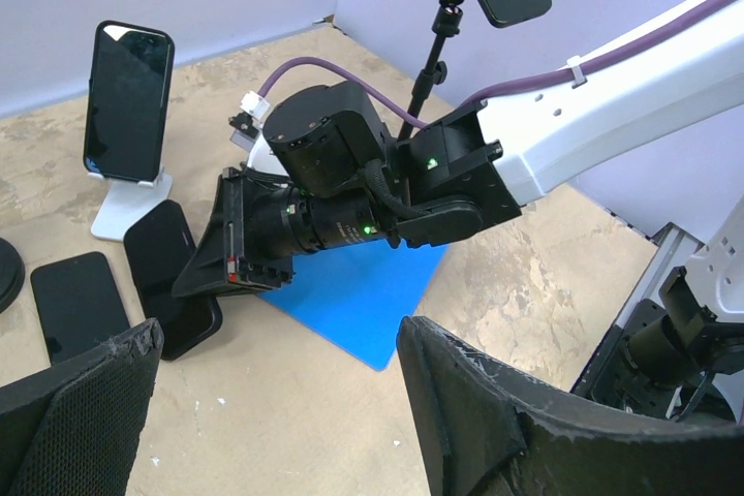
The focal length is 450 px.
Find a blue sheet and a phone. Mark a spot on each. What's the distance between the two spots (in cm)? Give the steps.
Blue sheet: at (355, 289), depth ≈ 50.0 cm
Phone: at (133, 51), depth ≈ 43.1 cm
Gap in the image plane ≈ 32.7 cm
Depth gap = 50.0 - 43.1 = 6.9 cm
Distance = √(gap in the image plane² + depth gap²) = √(32.7² + 6.9²) = 33.4 cm
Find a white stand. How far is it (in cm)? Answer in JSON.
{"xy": [133, 198], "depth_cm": 51.4}
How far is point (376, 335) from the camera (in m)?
0.47
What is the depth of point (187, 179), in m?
0.56
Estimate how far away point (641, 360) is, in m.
0.48
